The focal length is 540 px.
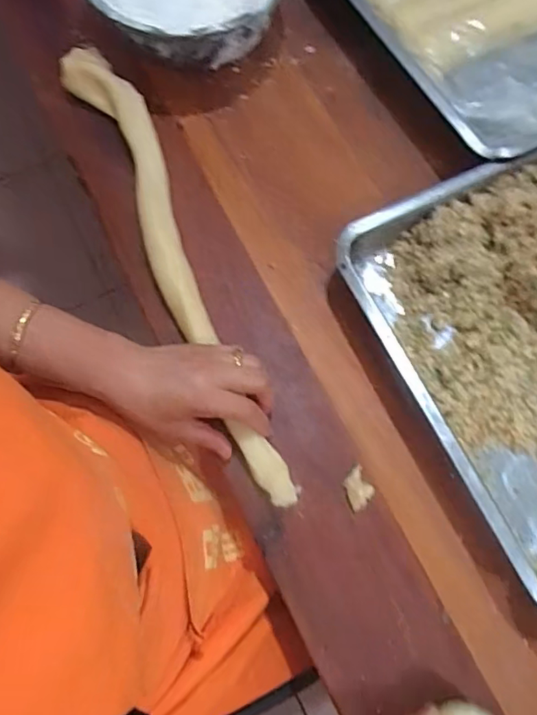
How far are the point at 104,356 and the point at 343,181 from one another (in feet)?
1.06

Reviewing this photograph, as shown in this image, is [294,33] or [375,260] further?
[294,33]

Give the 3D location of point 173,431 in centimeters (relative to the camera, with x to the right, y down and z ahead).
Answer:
(-8.0, 6.4, 46.6)

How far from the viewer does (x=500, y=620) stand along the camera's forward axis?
439 mm

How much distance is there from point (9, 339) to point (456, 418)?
1.251 feet

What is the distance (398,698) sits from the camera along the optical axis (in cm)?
41.5

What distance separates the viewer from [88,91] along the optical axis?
2.063 feet

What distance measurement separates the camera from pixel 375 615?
443 mm

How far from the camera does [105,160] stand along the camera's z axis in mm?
633

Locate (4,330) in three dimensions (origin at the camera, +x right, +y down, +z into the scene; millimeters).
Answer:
(-202, -19, 437)

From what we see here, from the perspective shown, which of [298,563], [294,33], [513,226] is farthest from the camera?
[294,33]

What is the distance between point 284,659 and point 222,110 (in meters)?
0.59

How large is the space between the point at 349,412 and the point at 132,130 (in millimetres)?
383

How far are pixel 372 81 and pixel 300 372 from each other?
0.36 metres

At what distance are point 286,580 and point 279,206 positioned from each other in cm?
38.0

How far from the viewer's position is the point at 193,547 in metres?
0.46

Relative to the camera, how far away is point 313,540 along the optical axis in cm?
46.7

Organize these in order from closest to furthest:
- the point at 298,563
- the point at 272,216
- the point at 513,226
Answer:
the point at 298,563, the point at 513,226, the point at 272,216

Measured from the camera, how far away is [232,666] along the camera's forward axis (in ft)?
1.59

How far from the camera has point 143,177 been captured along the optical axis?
1.939 ft

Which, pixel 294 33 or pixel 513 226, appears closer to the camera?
pixel 513 226

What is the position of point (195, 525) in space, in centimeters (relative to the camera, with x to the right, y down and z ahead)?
(-6.4, 14.9, 47.3)

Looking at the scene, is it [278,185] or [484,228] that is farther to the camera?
[278,185]
